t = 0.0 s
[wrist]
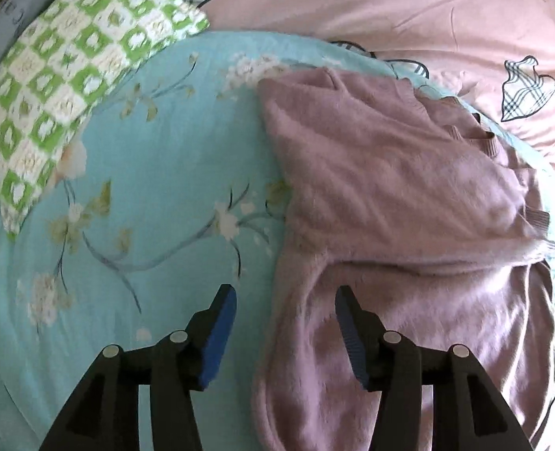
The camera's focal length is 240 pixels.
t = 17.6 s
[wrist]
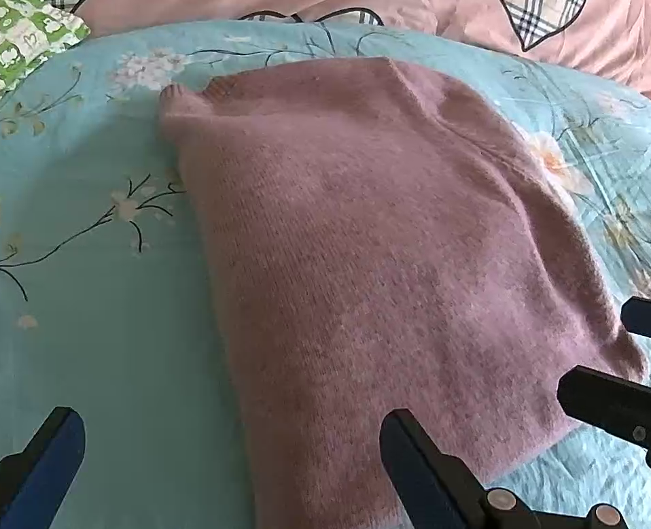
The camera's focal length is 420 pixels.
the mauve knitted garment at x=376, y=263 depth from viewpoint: 7.2 inches
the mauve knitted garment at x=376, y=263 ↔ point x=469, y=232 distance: 2.1 inches
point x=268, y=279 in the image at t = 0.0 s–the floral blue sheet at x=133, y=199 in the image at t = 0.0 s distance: 5.6 inches
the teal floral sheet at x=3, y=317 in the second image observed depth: 7.5 inches
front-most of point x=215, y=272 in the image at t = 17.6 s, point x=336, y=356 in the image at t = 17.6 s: point x=336, y=356 in the image at t = 17.6 s
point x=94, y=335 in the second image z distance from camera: 7.7 inches
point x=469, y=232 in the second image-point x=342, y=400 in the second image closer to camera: point x=342, y=400 in the second image
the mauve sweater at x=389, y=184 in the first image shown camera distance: 7.6 inches
